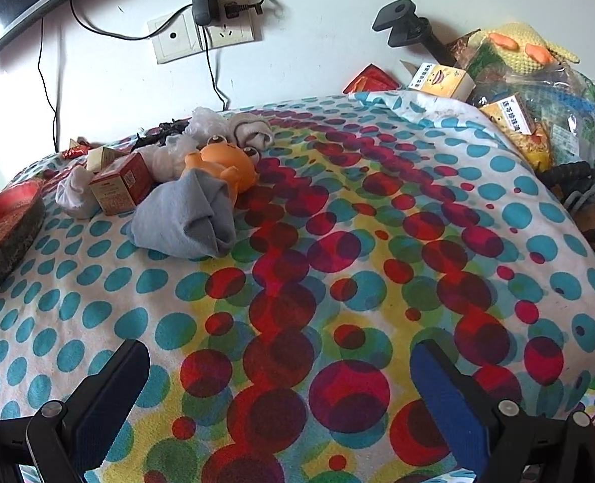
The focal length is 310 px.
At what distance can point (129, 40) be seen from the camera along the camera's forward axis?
0.40 metres

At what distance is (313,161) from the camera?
0.28 m

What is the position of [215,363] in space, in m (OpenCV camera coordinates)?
(-0.039, 0.060, 0.139)

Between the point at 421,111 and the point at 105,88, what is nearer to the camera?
the point at 421,111

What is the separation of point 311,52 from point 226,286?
17.18 inches

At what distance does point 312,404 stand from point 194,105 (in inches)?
20.54

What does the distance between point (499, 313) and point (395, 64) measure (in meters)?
0.47

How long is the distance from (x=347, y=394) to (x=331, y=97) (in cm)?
46.9

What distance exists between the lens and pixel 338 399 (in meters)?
0.12

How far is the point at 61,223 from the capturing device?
0.28 meters

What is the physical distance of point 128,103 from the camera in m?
0.47

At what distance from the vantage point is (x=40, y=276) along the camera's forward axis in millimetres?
209

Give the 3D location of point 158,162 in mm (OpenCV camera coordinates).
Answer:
(-136, -79, 277)

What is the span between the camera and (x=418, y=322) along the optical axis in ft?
0.47

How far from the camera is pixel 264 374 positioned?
0.435 feet

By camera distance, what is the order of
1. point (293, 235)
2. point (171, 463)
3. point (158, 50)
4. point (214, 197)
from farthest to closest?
1. point (158, 50)
2. point (293, 235)
3. point (214, 197)
4. point (171, 463)

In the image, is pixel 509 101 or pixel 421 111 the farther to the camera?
pixel 421 111

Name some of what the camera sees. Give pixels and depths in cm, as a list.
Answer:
- small red box (122, 186): 24.8 cm
- knotted white sock (72, 193): 24.9 cm
- polka-dot cloth (381, 213): 21.4 cm
- grey folded cloth (185, 224): 16.0 cm
